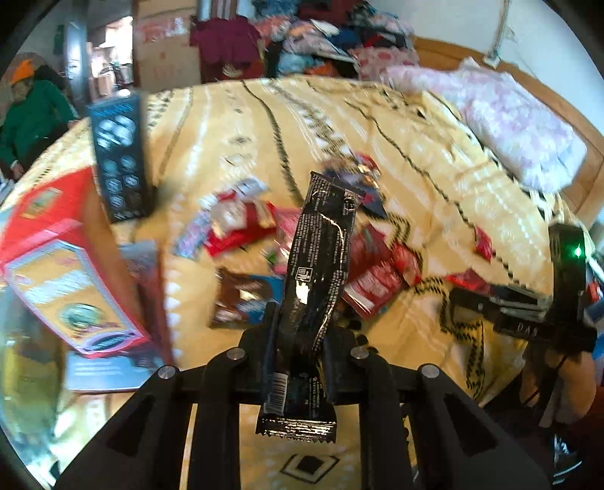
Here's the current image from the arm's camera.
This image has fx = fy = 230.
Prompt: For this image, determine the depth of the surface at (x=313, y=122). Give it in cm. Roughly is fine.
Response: 58 cm

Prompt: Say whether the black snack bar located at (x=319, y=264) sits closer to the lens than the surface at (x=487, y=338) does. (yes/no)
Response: yes

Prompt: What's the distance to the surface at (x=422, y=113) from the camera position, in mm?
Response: 603 mm

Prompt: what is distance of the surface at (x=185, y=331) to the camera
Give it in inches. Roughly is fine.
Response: 8 in

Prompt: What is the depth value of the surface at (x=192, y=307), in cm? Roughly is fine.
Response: 21 cm

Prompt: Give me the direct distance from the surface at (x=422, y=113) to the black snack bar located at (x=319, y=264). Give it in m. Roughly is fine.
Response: 0.79 m

